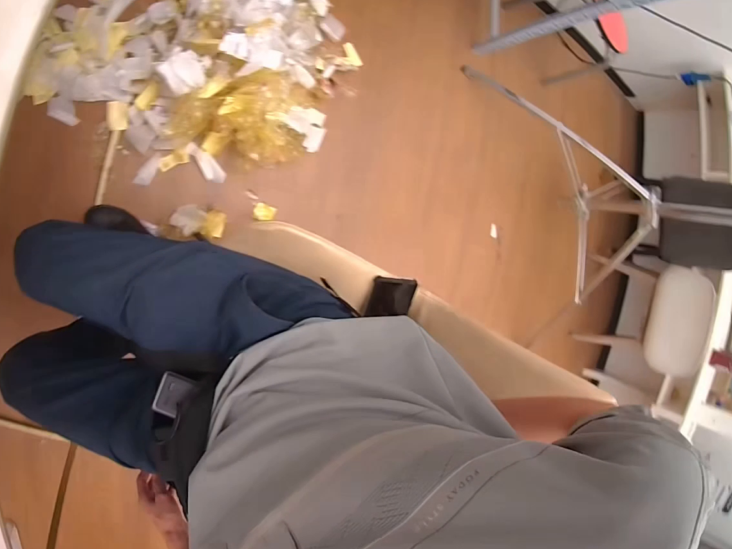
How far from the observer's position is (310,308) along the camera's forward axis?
19.37 inches

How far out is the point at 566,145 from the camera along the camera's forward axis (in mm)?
1241

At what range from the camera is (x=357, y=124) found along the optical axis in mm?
1111

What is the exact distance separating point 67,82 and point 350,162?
2.719 ft

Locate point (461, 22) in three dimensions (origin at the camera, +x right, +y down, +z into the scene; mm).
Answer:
(384, -895, 1200)

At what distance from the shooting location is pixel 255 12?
71.1 centimetres

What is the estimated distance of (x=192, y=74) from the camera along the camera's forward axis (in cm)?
73.1

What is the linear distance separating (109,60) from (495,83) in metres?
1.281

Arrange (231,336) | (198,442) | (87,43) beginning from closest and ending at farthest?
(198,442) < (231,336) < (87,43)

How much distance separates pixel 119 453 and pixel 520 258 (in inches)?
58.80

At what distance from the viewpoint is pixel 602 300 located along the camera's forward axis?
1829mm

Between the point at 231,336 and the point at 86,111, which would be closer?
the point at 231,336

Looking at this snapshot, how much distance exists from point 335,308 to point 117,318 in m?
0.287

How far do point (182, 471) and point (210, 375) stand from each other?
119mm

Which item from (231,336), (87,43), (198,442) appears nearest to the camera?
(198,442)

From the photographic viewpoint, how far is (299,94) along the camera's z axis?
3.086 feet

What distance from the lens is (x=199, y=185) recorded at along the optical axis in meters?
0.934

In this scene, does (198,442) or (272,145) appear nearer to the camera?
(198,442)

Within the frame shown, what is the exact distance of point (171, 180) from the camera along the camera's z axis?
89.6 centimetres

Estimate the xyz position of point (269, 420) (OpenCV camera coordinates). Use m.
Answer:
(-0.090, 0.143, 0.360)

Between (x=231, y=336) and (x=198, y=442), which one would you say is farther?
(x=231, y=336)

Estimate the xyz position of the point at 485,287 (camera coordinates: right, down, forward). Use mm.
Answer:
(464, 55, 1480)

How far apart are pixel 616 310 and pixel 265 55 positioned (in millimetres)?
2200
